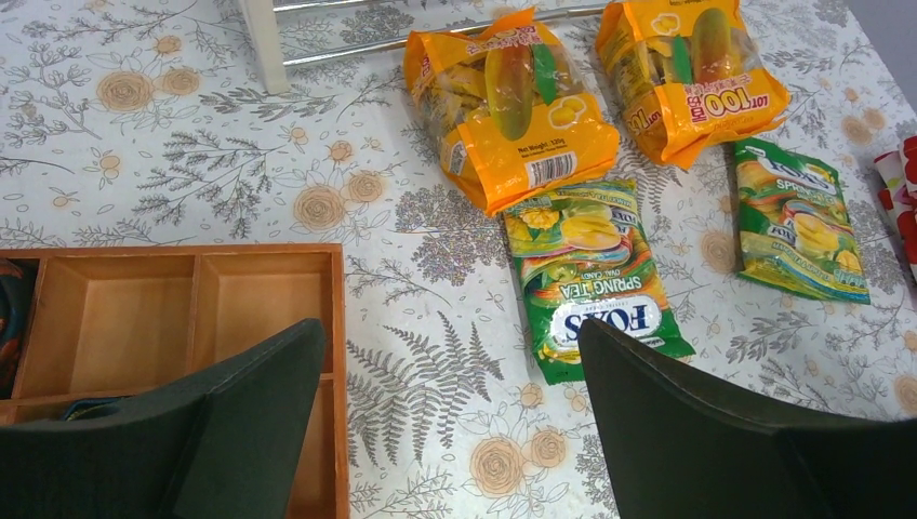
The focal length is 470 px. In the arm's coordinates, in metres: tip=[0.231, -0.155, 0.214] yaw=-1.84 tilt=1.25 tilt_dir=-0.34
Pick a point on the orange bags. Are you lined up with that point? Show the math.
Orange bags: pixel (508, 96)
Going straight down, the gripper lands at: (395, 390)
Gap right in the picture ~ 0.070 m
Gap up in the picture ~ 0.216 m
Picture right, in the arm's axes = (cos(yaw), sin(yaw)) = (cos(-1.84), sin(-1.84)) = (-0.266, -0.964)
Picture up, in the arm's axes = (-sin(yaw), cos(yaw)) = (0.964, -0.266)
Move = gap right * picture right + gap up * picture up = 0.070 * (-0.266, -0.964) + 0.216 * (0.964, -0.266) = (0.190, -0.125) m
Goal = tip + move = (0.231, -0.155) + (0.190, -0.125) = (0.421, -0.280) m
Length of the move = sqrt(0.190**2 + (-0.125)**2) = 0.227 m
Lined up (within 0.02 m)? 0.227 >= 0.02, so no
